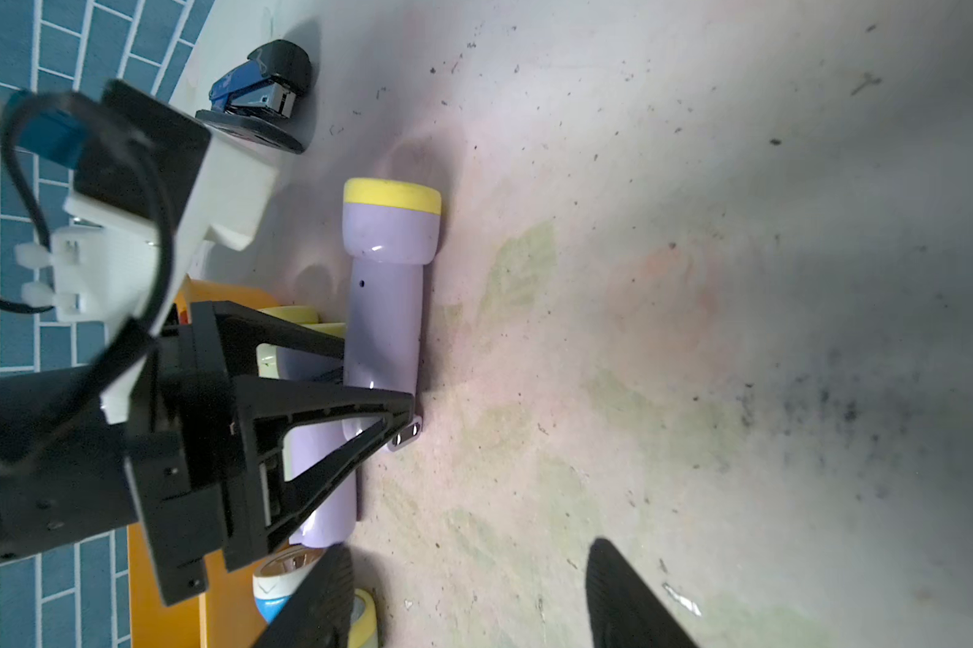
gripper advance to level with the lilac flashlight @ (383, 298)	11.9 cm
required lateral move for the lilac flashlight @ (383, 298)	left
